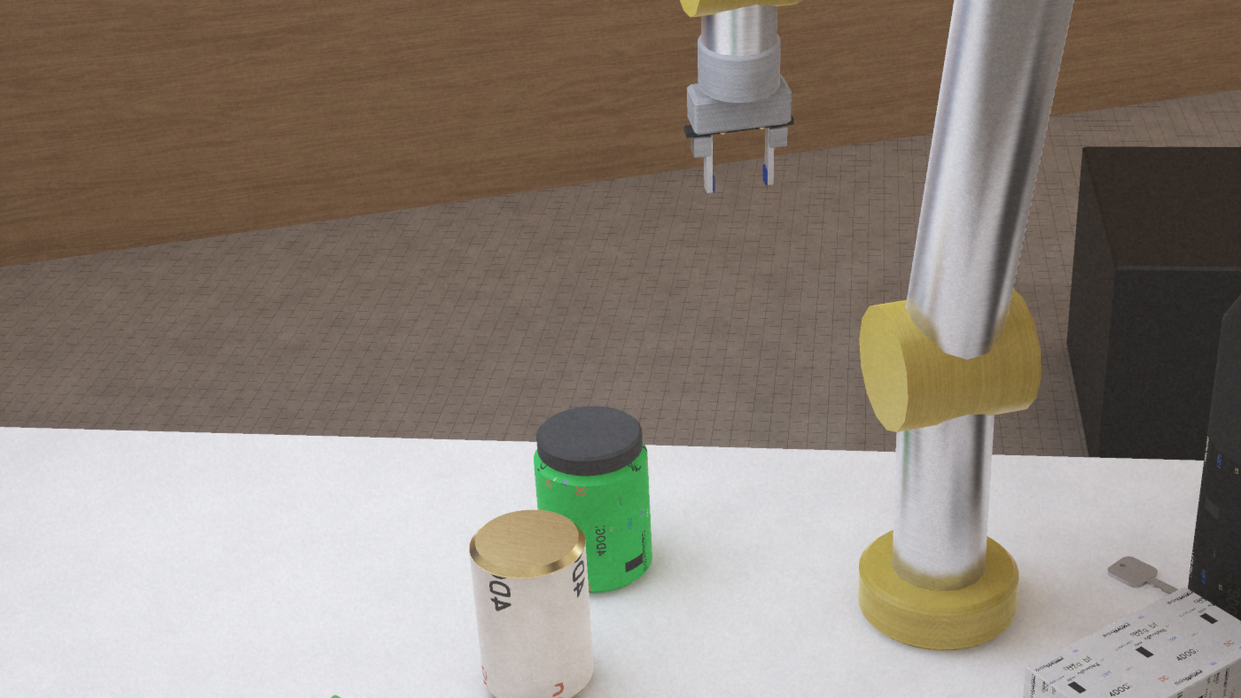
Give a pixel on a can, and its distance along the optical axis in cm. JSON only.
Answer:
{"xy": [532, 605], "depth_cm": 109.0}

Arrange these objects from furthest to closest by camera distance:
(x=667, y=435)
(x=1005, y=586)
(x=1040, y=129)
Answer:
(x=667, y=435)
(x=1005, y=586)
(x=1040, y=129)

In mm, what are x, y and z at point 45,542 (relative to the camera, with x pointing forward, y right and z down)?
(1332, -438, 148)

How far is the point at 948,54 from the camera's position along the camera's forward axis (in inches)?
38.14

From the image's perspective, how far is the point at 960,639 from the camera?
3.796ft

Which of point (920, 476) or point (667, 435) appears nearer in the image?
point (920, 476)

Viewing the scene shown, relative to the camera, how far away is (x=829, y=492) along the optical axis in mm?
1342

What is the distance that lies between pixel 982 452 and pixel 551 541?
11.10 inches

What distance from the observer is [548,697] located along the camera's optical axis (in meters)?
1.125

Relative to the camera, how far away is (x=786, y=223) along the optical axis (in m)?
3.267

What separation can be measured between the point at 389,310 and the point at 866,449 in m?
0.920

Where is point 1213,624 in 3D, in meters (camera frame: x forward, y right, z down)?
(1.065, 0.361, 0.168)

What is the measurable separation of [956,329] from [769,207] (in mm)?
2289

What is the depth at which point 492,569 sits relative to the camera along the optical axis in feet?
3.565

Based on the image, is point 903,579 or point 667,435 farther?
point 667,435

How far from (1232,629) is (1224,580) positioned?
0.168 feet

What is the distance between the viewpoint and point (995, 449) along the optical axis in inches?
99.58

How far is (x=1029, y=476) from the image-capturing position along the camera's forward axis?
1.348m
